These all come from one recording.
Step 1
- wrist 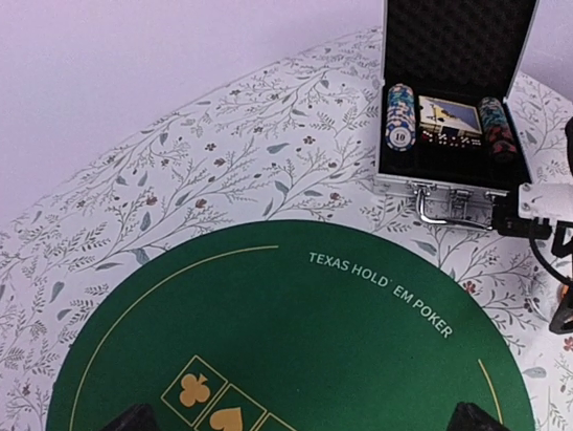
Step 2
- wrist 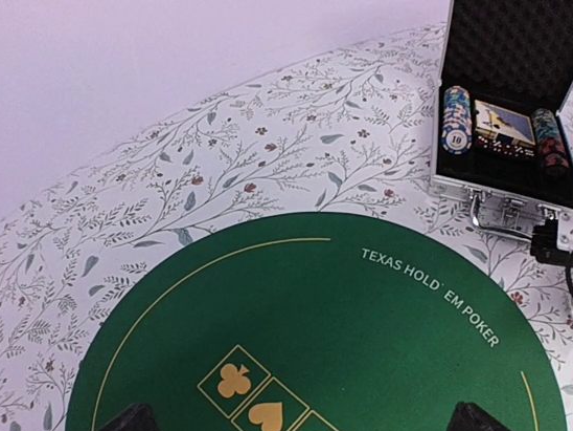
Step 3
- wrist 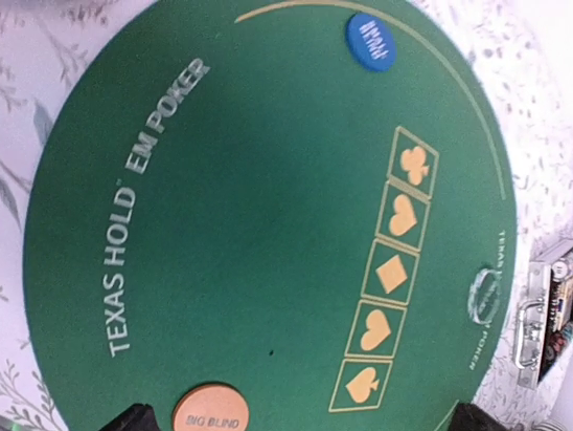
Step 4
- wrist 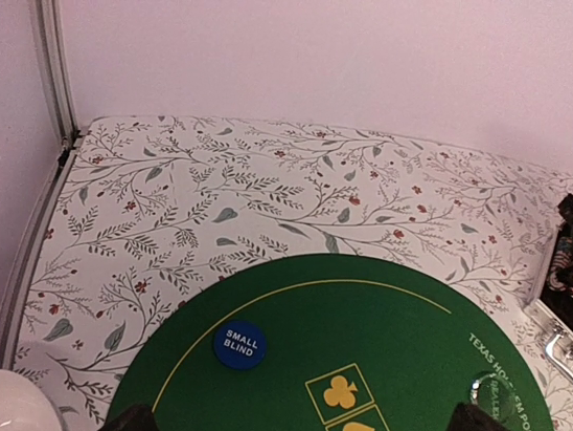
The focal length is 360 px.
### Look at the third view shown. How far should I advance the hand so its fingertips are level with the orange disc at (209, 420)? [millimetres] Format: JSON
{"answer_mm": 68}

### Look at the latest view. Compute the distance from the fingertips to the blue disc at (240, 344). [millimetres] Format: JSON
{"answer_mm": 234}

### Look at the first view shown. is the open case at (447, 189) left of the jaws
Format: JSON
{"answer": false}

